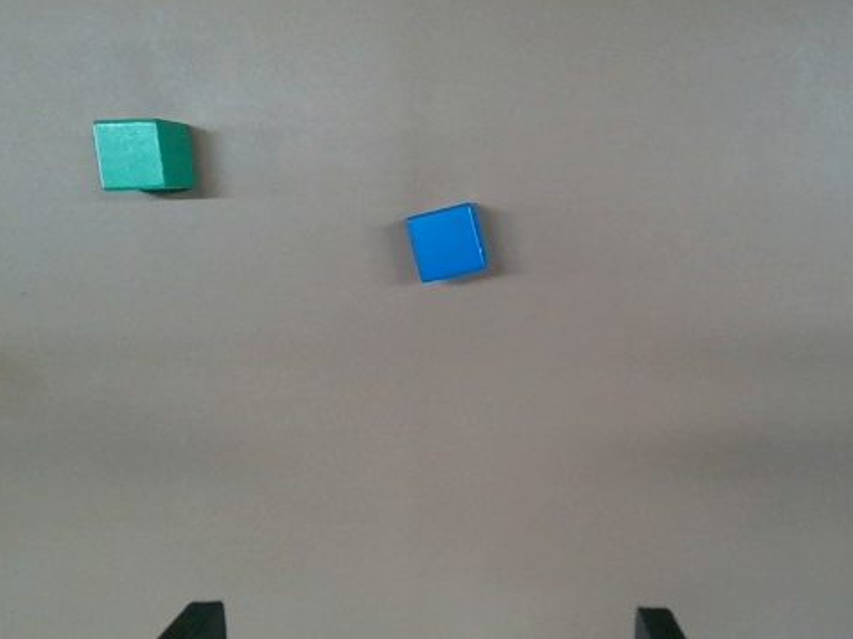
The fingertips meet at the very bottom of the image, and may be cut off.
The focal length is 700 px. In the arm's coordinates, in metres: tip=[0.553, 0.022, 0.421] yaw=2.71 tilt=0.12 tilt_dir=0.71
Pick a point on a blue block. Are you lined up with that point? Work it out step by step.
Blue block: pixel (446, 241)
Going straight down, the gripper lands at: (492, 325)
Offset right in the picture ≈ -0.032 m
Offset up in the picture ≈ 0.071 m
Picture right, in the arm's axes = (cos(yaw), sin(yaw)) = (cos(2.71), sin(2.71)) = (-0.908, 0.418)
Picture up, in the arm's axes = (-sin(yaw), cos(yaw)) = (-0.418, -0.908)
Move = offset right * picture right + offset up * picture up = -0.032 * (-0.908, 0.418) + 0.071 * (-0.418, -0.908) = (-0.001, -0.078) m
Goal = tip + move = (0.553, 0.022) + (-0.001, -0.078) = (0.552, -0.056) m
Distance to move = sqrt((-0.001)^2 + (-0.078)^2) = 0.078 m
Lined up (within 0.02 m)? 0.078 >= 0.02, so no
